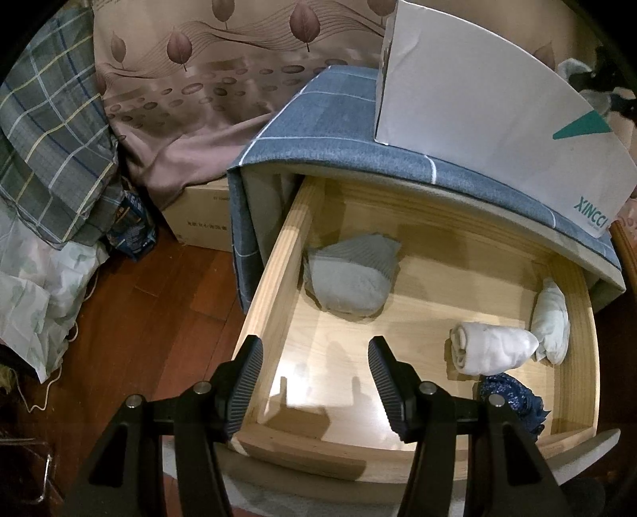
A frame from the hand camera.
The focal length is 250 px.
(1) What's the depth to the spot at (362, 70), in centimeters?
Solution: ~29.9 cm
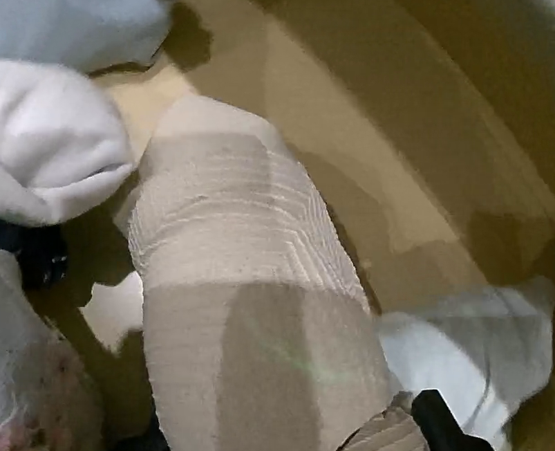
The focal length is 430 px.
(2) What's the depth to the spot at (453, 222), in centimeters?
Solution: ~16.6 cm
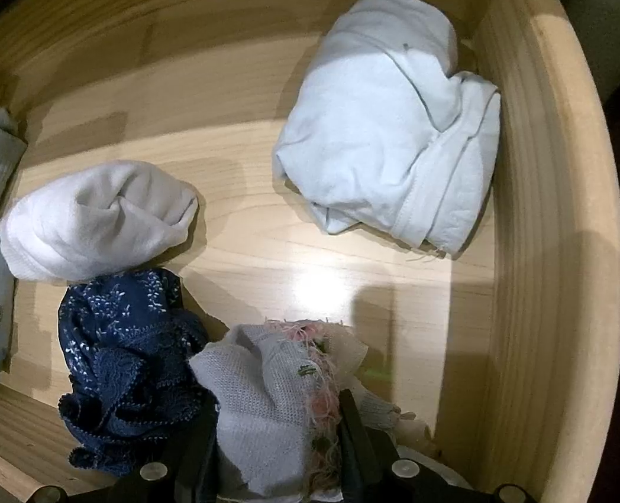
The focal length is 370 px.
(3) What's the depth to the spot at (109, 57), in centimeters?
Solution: ~20.1 cm
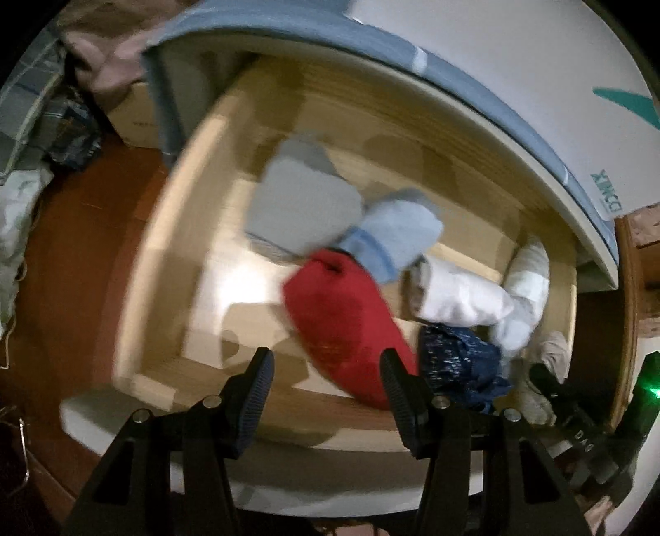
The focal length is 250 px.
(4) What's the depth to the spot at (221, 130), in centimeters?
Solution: ~12.4 cm
